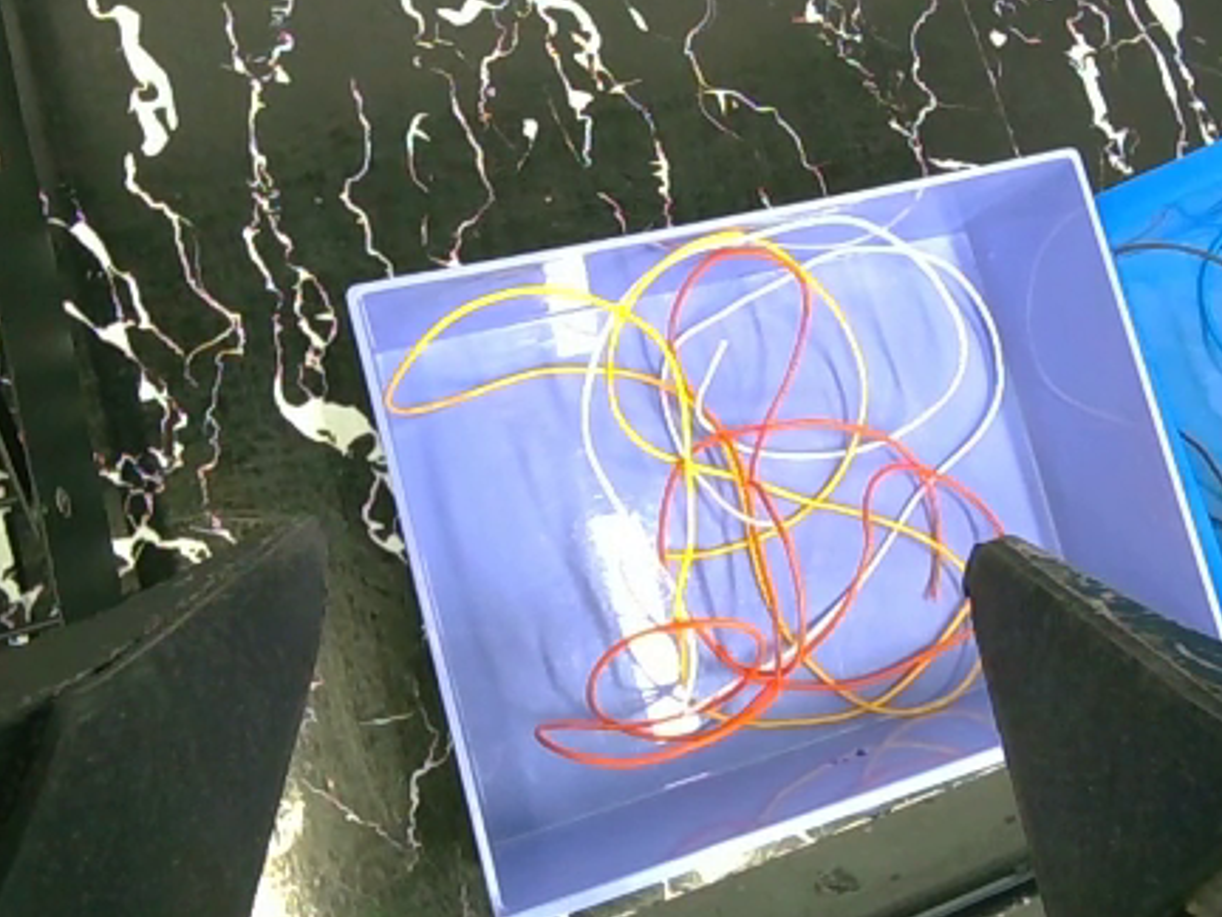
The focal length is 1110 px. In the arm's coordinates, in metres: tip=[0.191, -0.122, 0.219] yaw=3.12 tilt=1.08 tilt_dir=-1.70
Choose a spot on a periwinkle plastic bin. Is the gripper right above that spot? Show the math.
Periwinkle plastic bin: pixel (536, 570)
Spot straight below the gripper: (521, 605)
Offset right in the picture ≈ 0.004 m
Offset up in the picture ≈ 0.011 m
Picture right, in the arm's axes = (cos(yaw), sin(yaw)) = (cos(3.12), sin(3.12)) = (-1.000, 0.022)
Picture up, in the arm's axes = (-sin(yaw), cos(yaw)) = (-0.022, -1.000)
Move = offset right · picture right + offset up · picture up = 0.004 · (-1.000, 0.022) + 0.011 · (-0.022, -1.000) = (-0.004, -0.011) m
Goal = tip + move = (0.191, -0.122) + (-0.004, -0.011) = (0.187, -0.133) m
Length of the move = √((-0.004)² + (-0.011)²) = 0.012 m
Lined up (within 0.02 m)? 0.012 < 0.02, so yes
